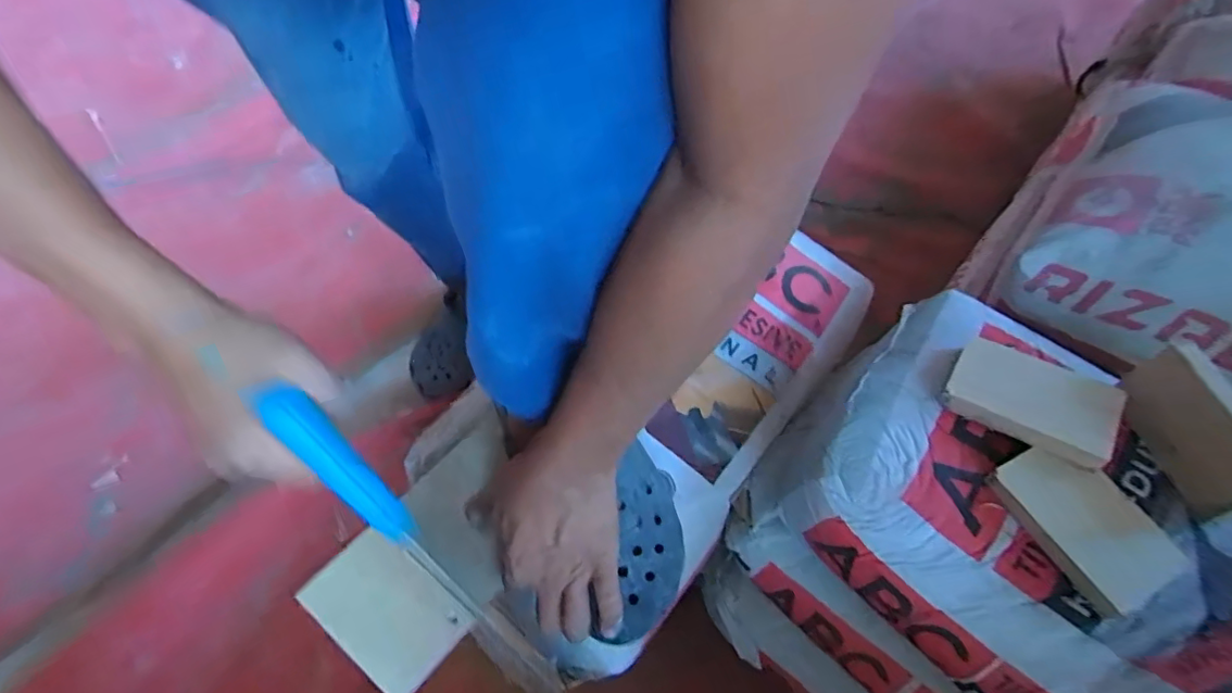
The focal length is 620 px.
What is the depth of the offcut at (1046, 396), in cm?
49.5
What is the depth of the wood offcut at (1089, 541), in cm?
45.2
